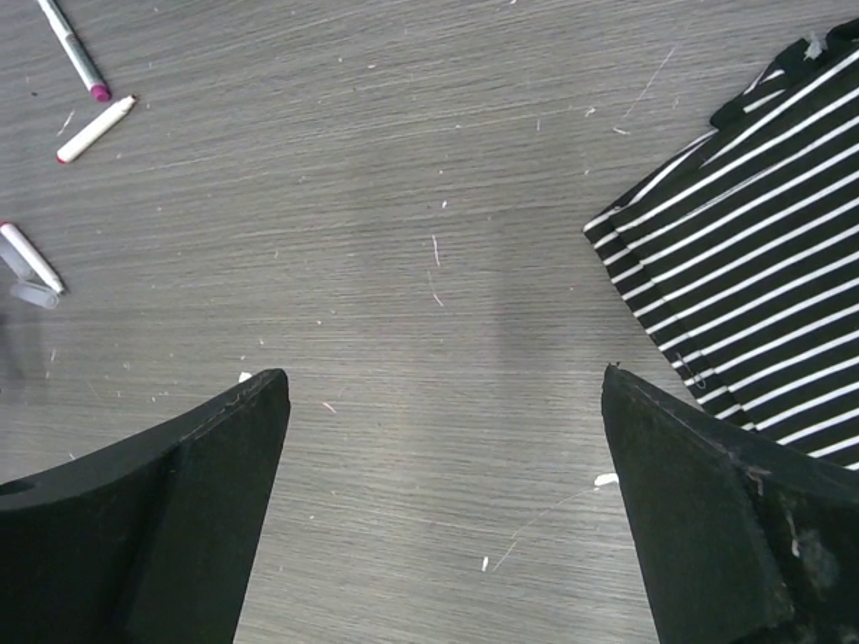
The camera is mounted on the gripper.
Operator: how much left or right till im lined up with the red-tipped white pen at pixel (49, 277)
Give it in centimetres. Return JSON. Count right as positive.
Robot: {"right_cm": -29.4}
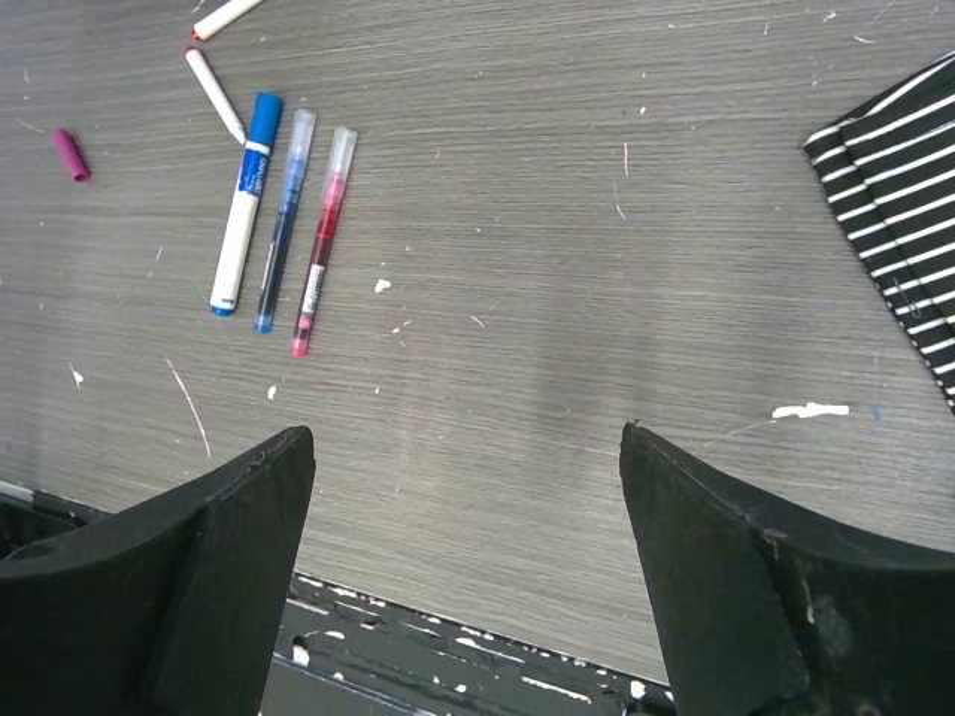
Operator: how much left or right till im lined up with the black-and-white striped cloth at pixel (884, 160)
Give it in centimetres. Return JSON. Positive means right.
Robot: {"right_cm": 18.1}
